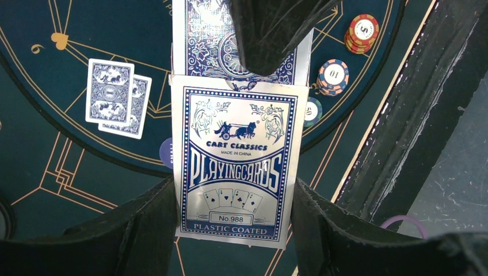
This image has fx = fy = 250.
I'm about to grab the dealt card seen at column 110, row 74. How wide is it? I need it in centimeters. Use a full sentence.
The span of the dealt card seen at column 110, row 74 from edge to edge is 6.3 centimeters.
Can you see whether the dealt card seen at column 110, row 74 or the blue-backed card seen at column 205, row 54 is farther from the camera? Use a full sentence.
Depth comparison of the dealt card seen at column 110, row 74 and the blue-backed card seen at column 205, row 54: the farther is the dealt card.
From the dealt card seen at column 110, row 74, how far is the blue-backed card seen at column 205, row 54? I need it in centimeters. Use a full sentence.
A straight line from the dealt card seen at column 110, row 74 to the blue-backed card seen at column 205, row 54 would be 29.0 centimeters long.
